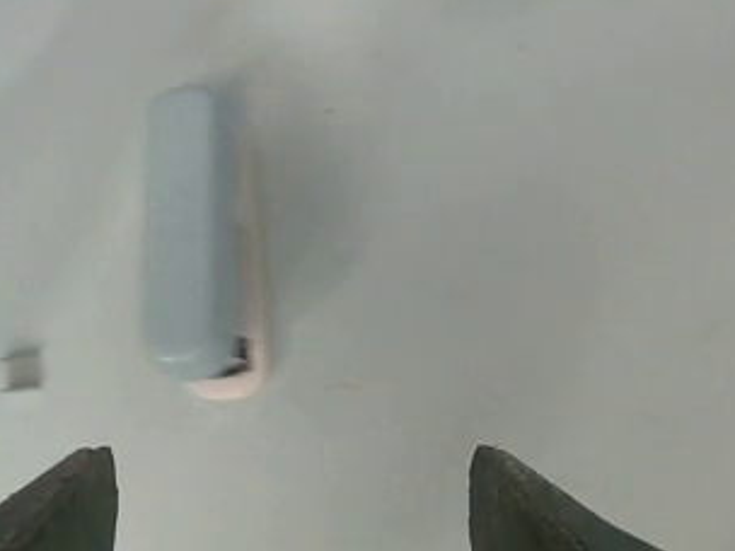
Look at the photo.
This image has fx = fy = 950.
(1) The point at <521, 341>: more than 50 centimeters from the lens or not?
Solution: no
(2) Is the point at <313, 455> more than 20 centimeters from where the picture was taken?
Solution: yes
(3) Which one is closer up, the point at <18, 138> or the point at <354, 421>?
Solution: point at <354, 421>
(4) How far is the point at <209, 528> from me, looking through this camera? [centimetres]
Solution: 32.4
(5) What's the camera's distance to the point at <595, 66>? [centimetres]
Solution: 33.9
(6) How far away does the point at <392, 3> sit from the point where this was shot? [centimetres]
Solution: 36.0
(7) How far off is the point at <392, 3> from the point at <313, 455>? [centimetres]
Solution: 16.8
